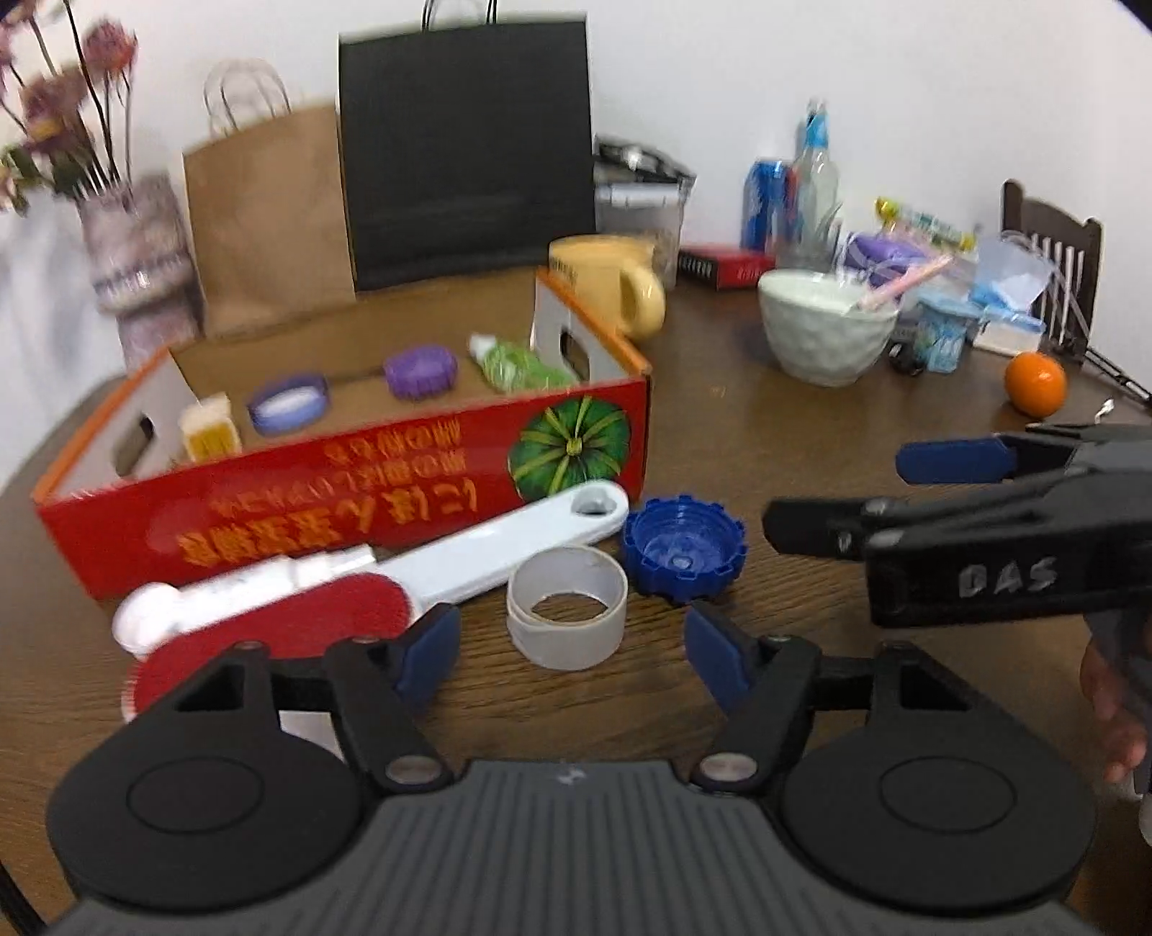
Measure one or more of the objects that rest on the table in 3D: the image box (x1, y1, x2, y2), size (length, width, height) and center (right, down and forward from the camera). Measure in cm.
- white plastic ring: [507, 546, 629, 671], [4.5, 4.5, 2.3], [-0.3, 5.5, 20.2] cm
- blue plastic cap: [623, 494, 747, 604], [5.1, 4.8, 2.1], [4.6, 3.7, 22.6] cm

